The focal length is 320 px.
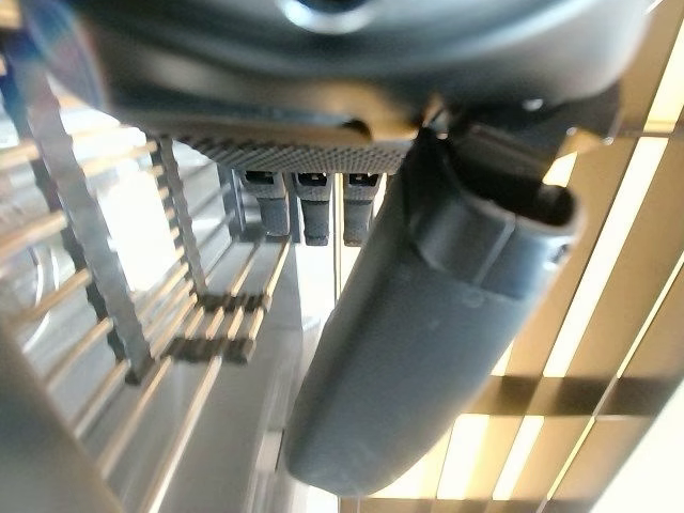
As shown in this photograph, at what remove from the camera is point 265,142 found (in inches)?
2.66

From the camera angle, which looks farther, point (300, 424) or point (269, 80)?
point (300, 424)

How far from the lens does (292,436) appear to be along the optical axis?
0.069 m

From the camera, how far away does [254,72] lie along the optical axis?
0.043 m

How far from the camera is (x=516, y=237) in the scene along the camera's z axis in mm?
44

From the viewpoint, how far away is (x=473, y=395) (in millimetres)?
60

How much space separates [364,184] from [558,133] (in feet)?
0.337

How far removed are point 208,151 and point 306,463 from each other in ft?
0.230

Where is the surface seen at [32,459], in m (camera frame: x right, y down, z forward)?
(-0.069, 0.040, 0.069)

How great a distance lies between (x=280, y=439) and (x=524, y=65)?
0.408 meters

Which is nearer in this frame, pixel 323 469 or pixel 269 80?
pixel 269 80

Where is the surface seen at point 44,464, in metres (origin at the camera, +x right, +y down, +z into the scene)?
(-0.069, 0.043, 0.071)

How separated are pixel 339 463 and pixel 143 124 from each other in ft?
0.233

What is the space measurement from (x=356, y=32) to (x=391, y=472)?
0.075 metres

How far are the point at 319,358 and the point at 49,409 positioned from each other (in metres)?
0.065

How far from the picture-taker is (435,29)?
0.126 ft

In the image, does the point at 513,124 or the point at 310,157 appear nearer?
the point at 513,124

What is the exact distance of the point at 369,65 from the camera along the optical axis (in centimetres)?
4.2

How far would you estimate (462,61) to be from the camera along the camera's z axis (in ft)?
0.135

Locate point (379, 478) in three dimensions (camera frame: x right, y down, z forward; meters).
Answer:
(0.005, 0.042, 0.067)

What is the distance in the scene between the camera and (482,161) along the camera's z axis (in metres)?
0.049
